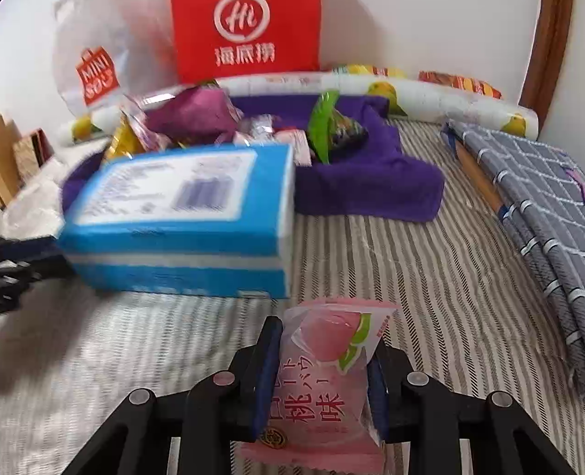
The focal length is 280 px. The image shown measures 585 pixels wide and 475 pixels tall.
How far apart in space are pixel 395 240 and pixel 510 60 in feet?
1.847

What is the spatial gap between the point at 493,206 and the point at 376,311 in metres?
0.214

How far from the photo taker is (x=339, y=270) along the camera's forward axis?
7.12 inches

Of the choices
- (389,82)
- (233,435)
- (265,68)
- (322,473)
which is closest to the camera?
(233,435)

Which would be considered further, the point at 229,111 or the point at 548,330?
the point at 229,111

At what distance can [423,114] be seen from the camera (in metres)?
0.355

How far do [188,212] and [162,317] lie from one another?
0.071m

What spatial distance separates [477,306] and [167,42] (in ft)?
1.895

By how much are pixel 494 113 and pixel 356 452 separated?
476 millimetres

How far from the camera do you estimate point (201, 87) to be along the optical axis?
0.231 m

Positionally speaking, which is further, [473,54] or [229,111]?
[473,54]

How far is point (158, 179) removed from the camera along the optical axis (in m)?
0.161

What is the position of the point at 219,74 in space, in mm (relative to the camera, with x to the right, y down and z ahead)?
(-121, -259, 390)

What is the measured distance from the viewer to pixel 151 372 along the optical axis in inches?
5.24

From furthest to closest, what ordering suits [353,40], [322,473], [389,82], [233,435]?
[353,40] → [389,82] → [322,473] → [233,435]

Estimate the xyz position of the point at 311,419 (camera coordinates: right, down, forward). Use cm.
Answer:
(0.5, 6.0, 8.0)

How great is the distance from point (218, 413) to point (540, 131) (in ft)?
2.378

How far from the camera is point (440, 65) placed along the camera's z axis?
0.431 m

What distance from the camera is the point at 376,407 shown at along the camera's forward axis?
6.9cm

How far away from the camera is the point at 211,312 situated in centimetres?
16.1

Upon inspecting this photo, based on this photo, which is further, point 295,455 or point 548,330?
point 548,330

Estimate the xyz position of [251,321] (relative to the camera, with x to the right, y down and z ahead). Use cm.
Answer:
(-2.4, 4.7, 15.6)

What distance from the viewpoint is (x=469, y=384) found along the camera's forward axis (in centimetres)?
11.8
